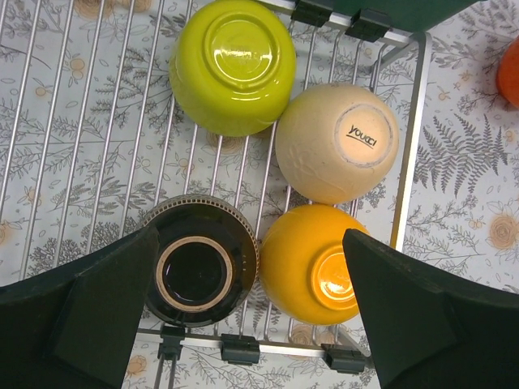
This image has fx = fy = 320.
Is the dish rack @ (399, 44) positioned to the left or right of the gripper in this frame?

right

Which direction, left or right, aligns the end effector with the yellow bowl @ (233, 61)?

left

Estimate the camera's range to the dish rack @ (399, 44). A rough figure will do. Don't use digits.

twelve inches

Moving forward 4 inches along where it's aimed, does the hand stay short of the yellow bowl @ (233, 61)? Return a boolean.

true

